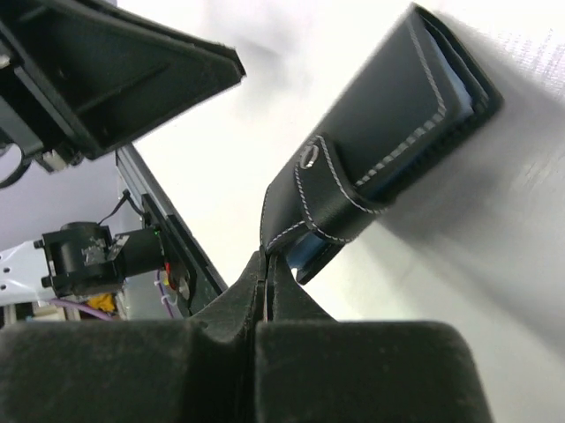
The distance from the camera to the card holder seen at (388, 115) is 11.2 cm.
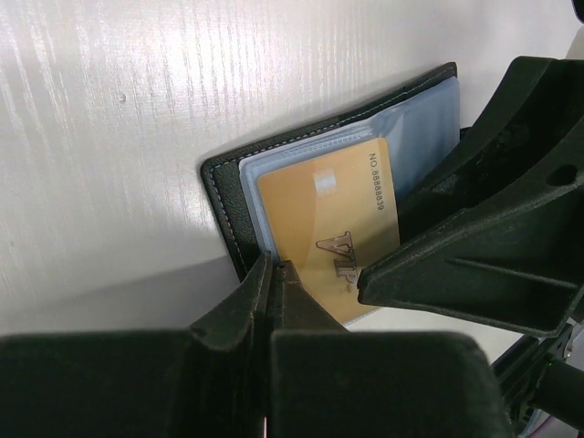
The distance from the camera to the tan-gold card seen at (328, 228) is 14.4 cm.
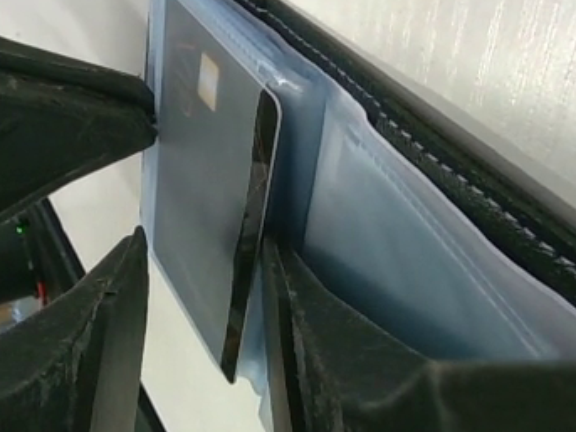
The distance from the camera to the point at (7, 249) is 49.1 cm.
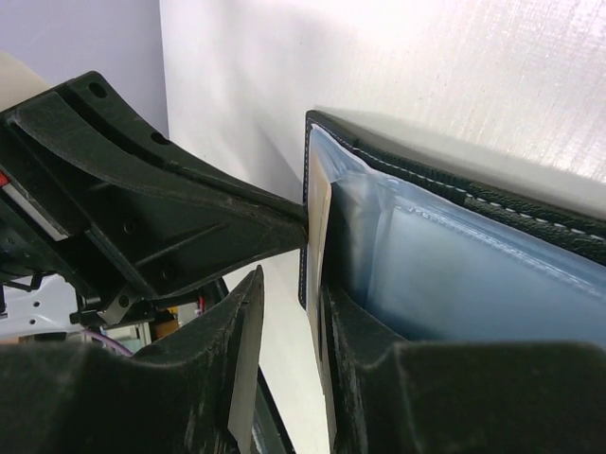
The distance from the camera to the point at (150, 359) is 6.5 cm.
